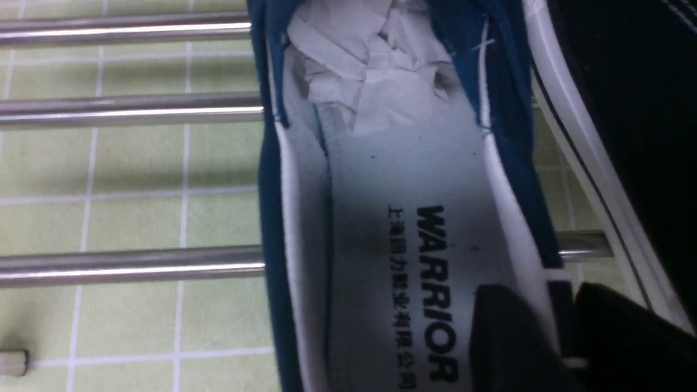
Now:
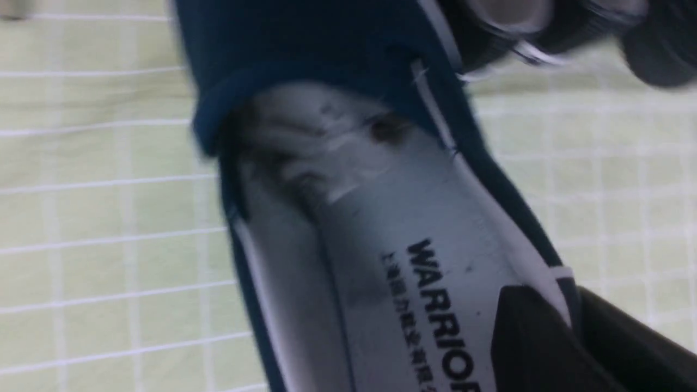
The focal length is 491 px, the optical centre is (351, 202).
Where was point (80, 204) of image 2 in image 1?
out of view
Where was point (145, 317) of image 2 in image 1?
out of view
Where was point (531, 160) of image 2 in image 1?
out of view
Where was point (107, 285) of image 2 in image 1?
out of view
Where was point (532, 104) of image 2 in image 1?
out of view
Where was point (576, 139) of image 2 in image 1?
out of view
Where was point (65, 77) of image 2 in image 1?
out of view
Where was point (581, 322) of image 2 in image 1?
on the gripper
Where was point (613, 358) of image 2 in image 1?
on the gripper
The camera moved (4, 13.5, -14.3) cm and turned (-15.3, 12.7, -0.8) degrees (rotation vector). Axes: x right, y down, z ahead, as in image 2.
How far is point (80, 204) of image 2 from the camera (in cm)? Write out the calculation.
Same point in image 1: out of view, so can't triangulate
Estimated depth ≈ 34.7 cm
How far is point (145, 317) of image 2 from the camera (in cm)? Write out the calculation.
Same point in image 1: out of view, so can't triangulate
Estimated depth ≈ 35.4 cm
